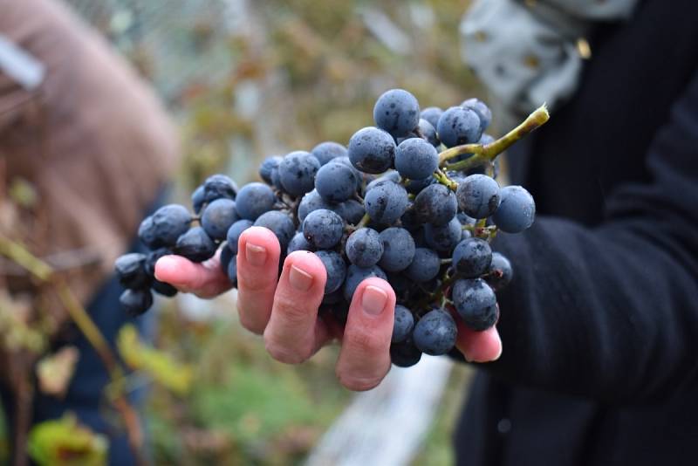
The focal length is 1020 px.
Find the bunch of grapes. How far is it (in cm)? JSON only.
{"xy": [367, 218], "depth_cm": 34.4}
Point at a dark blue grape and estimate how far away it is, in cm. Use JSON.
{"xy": [475, 303], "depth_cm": 34.4}
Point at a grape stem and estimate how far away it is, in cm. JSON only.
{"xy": [492, 147], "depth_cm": 34.0}
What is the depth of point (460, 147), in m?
0.345
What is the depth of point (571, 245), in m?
0.426
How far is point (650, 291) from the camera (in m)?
0.419
